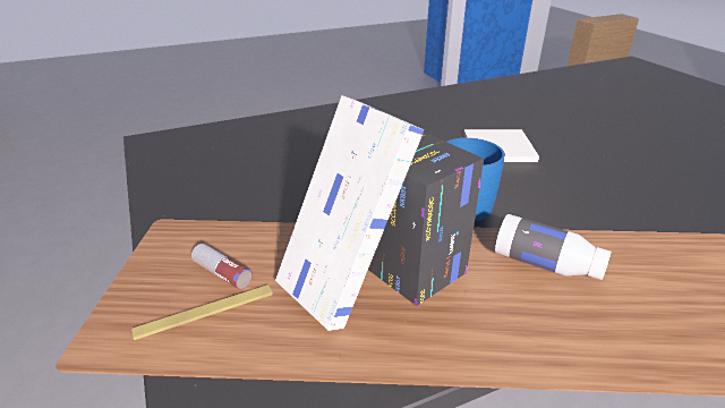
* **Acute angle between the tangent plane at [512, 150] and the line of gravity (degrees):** 89
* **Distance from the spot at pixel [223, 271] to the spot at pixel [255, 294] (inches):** 1.6
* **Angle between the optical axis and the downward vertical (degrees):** 57
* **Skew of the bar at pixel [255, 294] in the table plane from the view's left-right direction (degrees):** 27
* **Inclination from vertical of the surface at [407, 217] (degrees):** 0
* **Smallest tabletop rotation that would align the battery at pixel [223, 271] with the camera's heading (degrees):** 53
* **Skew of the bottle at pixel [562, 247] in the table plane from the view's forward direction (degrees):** 59
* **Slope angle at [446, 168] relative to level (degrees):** 1
